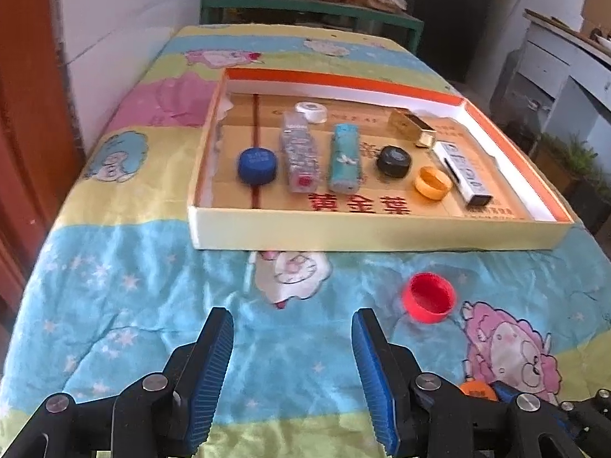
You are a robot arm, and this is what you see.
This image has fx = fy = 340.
(1) Which side of the blue cap seen at (256, 165) needs a block so the red cap seen at (428, 297) can't slide sideways into it, right or left, from the camera's view?
A) left
B) right
Solution: B)
(2) From the camera's view, the space between the red cap seen at (428, 297) and the blue cap seen at (256, 165) lies on which side of the red cap seen at (428, 297), right or left?
A) right
B) left
Solution: B)
(3) If the camera swivels sideways, in which direction, right or left, does the gold lighter get centred before it is lost?
A) right
B) left
Solution: A)
(4) Suppose a sheet of paper hides the photo's left half. Would most of the gold lighter be hidden?
A) yes
B) no
Solution: B)
(5) With view-space z negative in front of the camera, would the red cap seen at (428, 297) or the gold lighter have a z of greater magnitude? Pick the gold lighter or the red cap seen at (428, 297).
A) the red cap
B) the gold lighter
Solution: B)
